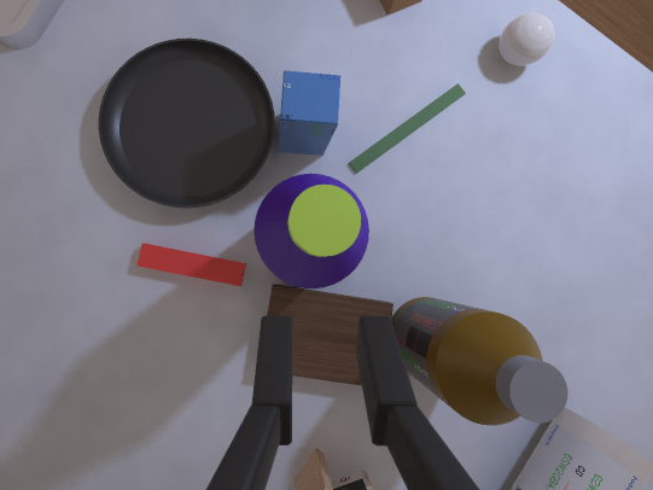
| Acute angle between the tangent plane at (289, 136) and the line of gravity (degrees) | 0 |
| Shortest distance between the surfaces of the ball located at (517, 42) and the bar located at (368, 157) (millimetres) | 45 |
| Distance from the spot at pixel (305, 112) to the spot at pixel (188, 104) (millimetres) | 130 |
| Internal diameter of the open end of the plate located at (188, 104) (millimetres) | 142 |
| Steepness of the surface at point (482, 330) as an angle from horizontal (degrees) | 55 |
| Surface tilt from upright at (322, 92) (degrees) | 90 |
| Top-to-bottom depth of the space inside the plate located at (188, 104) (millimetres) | 15 |
